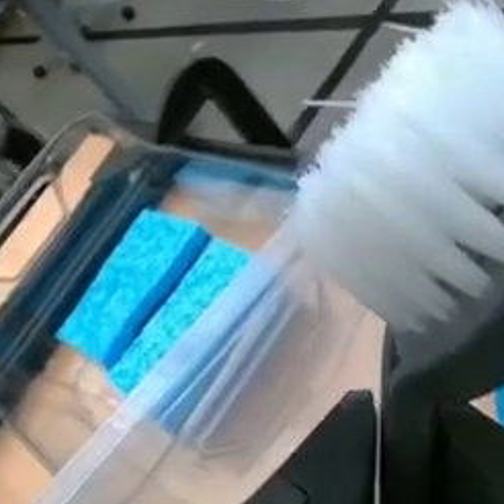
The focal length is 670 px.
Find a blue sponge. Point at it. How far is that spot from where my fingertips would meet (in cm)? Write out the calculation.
Where the fingertips would meet: pixel (391, 413), depth ≈ 10.9 cm
Blue sponge: pixel (152, 257), depth ≈ 40.7 cm
Forward = object depth - fingertip depth = 40.7 - 10.9 = 29.8 cm
Right of the fingertips ≈ -11.8 cm
Down from the fingertips ≈ -4.5 cm
Total distance = sqrt(forward^2 + right^2 + down^2) = sqrt(29.8^2 + (-11.8)^2 + (-4.5)^2) = 32.4 cm
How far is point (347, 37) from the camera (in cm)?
210.5
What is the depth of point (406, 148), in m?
0.085
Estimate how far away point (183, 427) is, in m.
0.330
